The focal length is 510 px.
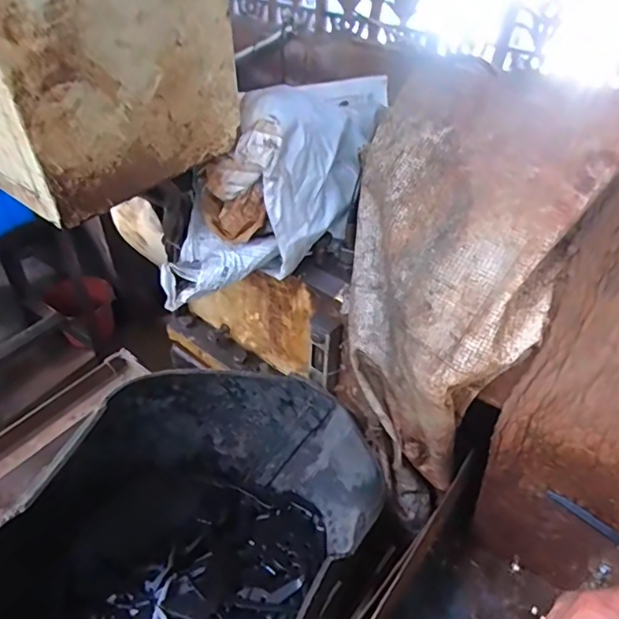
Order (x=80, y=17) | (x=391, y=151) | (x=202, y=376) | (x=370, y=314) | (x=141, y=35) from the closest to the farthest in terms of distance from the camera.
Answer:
(x=80, y=17), (x=141, y=35), (x=391, y=151), (x=370, y=314), (x=202, y=376)

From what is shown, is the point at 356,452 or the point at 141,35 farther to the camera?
the point at 356,452

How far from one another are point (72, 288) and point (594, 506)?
1624mm

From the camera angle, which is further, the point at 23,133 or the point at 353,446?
the point at 353,446

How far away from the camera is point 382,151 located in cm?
45.8

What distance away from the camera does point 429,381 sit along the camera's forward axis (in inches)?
15.85

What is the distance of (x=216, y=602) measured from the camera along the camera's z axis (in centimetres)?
56.7

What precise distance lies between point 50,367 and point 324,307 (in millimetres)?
1574

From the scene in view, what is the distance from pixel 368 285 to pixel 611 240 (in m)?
0.206

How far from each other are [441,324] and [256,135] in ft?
0.768

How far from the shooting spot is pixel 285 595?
57.5cm

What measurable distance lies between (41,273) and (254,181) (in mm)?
1878

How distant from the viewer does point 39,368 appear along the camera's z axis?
1.824m

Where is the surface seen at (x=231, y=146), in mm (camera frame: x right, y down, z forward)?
(-76, -158, 501)

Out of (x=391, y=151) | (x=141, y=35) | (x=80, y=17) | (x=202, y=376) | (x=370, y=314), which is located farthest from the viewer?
(x=202, y=376)

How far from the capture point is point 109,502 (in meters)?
0.669

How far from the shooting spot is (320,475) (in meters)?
0.665

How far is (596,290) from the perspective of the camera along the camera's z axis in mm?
372

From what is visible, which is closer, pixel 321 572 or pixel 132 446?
pixel 321 572

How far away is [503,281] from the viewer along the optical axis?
37.7 cm

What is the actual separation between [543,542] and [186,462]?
439 mm

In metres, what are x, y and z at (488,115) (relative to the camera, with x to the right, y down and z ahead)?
(0.145, -0.157, 0.416)

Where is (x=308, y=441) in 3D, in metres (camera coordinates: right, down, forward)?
(-0.002, 0.171, 0.667)
